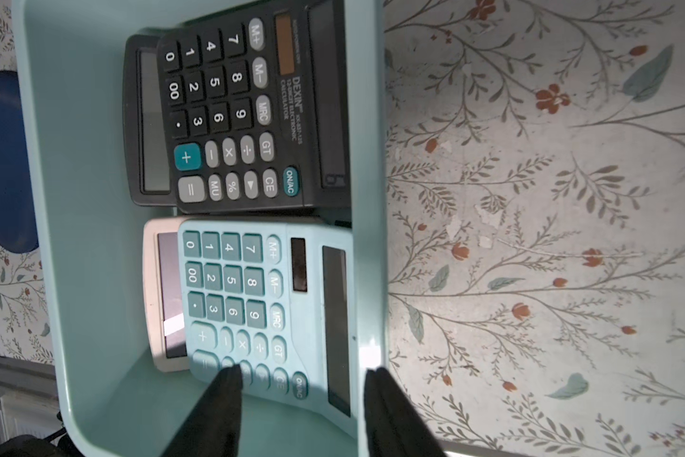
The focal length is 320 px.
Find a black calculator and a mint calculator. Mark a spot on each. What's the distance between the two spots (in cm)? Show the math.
Black calculator: pixel (235, 114), depth ≈ 21.5 cm
Mint calculator: pixel (267, 279), depth ≈ 22.0 cm
Difference in the image plane ≈ 10.6 cm
Depth difference = 22.0 - 21.5 = 0.5 cm
Distance = sqrt(difference in the image plane^2 + depth difference^2) = sqrt(10.6^2 + 0.5^2) = 10.6 cm
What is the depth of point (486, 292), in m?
0.250
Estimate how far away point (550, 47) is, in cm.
22.0
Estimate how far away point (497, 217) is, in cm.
24.2
